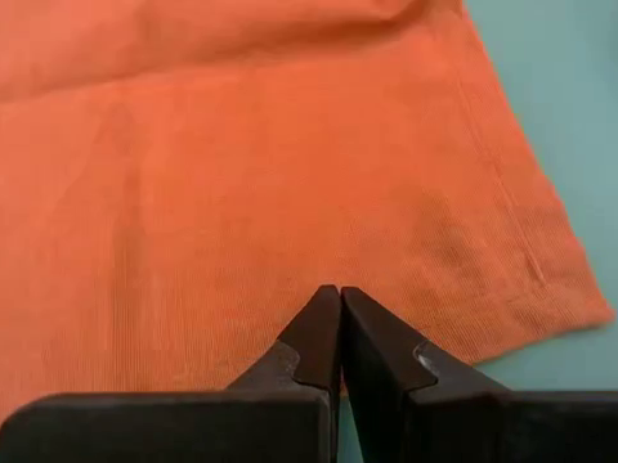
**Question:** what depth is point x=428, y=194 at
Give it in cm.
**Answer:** Around 13.0 cm

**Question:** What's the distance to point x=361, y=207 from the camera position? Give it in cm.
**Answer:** Around 13.0 cm

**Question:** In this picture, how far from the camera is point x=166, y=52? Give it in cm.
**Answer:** Around 16.0 cm

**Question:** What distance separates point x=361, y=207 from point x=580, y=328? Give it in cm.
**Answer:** Around 6.7 cm

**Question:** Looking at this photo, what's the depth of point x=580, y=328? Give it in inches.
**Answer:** Around 4.3 in

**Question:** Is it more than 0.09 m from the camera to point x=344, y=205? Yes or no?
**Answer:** Yes

